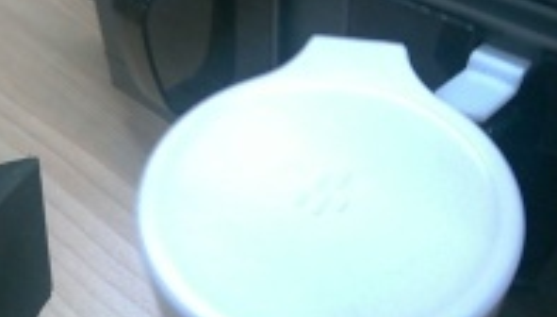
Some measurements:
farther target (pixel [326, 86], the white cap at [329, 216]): Pixel [326, 86].
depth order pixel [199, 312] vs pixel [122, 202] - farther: Pixel [122, 202].
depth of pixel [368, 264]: 10.1 cm.
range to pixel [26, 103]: 34.7 cm.
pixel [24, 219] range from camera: 8.7 cm.
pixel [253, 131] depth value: 12.3 cm.
